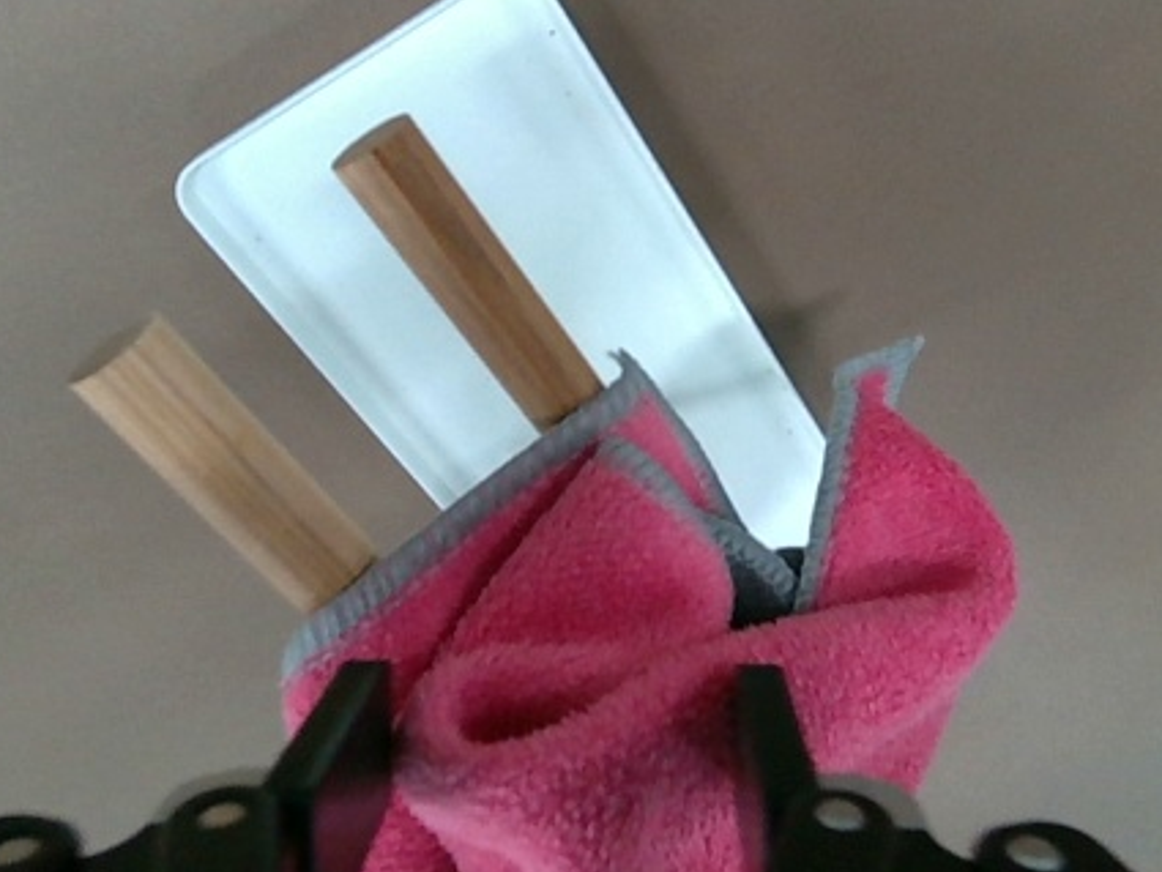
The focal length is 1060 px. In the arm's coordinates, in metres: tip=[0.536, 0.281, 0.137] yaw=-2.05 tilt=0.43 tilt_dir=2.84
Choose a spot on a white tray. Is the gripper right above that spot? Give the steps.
White tray: at (537, 168)
Where the gripper would land: (562, 715)
Offset right in the picture ≈ 0.000 m
Offset up in the picture ≈ 0.036 m
Picture right, in the arm's axes = (cos(yaw), sin(yaw)) = (cos(-2.05), sin(-2.05)) = (-0.461, -0.887)
Picture up, in the arm's axes = (-sin(yaw), cos(yaw)) = (0.887, -0.461)
Move = offset right × picture right + offset up × picture up = 0.000 × (-0.461, -0.887) + 0.036 × (0.887, -0.461) = (0.032, -0.017) m
New position = tip + move = (0.536, 0.281) + (0.032, -0.017) = (0.568, 0.264) m
Length of the move = √(0.032² + (-0.017)²) = 0.036 m
Lined up (within 0.02 m)? 0.036 ≥ 0.02, so no
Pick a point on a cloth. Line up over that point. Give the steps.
Cloth: at (652, 690)
Where the gripper would land: (562, 715)
Offset right in the picture ≈ 0.014 m
Offset up in the picture ≈ 0.007 m
Picture right, in the arm's axes = (cos(yaw), sin(yaw)) = (cos(-2.05), sin(-2.05)) = (-0.461, -0.887)
Picture up, in the arm's axes = (-sin(yaw), cos(yaw)) = (0.887, -0.461)
Move = offset right × picture right + offset up × picture up = 0.014 × (-0.461, -0.887) + 0.007 × (0.887, -0.461) = (0.000, -0.016) m
New position = tip + move = (0.536, 0.281) + (0.000, -0.016) = (0.536, 0.265) m
Length of the move = √(0.000² + (-0.016)²) = 0.016 m
Already lined up (within 0.02 m)? 0.016 < 0.02, so yes
